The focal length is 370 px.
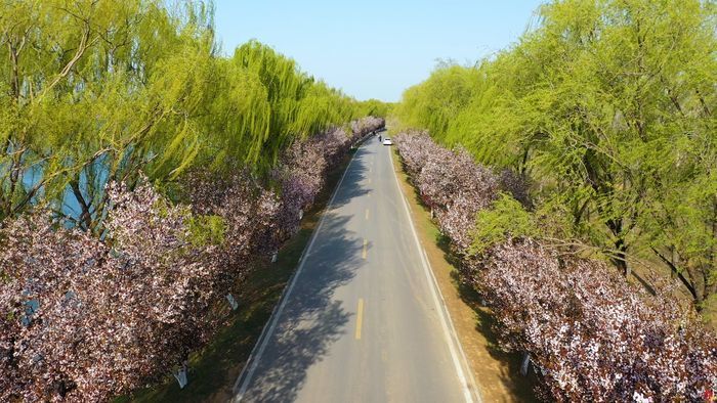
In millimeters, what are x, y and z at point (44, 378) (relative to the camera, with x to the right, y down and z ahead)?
(-5549, 3141, 6453)

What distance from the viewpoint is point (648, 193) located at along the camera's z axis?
1173 cm

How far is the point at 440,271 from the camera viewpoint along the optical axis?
68.4ft

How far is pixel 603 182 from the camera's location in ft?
44.5

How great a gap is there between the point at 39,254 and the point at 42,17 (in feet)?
23.6

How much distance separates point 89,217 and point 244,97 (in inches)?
330

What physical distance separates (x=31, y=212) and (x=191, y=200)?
449 centimetres

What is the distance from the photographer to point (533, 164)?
49.1 feet

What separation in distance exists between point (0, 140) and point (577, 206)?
65.5ft

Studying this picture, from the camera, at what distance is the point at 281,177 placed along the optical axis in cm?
2239

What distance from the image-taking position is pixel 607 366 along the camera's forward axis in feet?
22.7

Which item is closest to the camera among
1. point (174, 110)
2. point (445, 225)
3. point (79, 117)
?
point (79, 117)

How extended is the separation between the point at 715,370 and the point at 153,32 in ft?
58.5

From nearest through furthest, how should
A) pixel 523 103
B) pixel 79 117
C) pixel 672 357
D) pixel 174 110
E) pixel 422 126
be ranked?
pixel 672 357
pixel 79 117
pixel 174 110
pixel 523 103
pixel 422 126

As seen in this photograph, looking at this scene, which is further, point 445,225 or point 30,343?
point 445,225

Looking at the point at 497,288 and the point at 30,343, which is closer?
the point at 30,343

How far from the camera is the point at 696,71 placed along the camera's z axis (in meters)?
10.5

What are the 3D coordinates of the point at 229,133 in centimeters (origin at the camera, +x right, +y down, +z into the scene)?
(-621, -329, 1762)

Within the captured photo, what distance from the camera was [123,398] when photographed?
1148 centimetres

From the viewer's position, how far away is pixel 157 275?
8211 mm

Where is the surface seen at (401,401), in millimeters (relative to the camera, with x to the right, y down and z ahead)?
(1340, 6312, 11508)

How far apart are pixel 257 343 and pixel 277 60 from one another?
18.2 m

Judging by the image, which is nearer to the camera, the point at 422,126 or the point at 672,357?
the point at 672,357
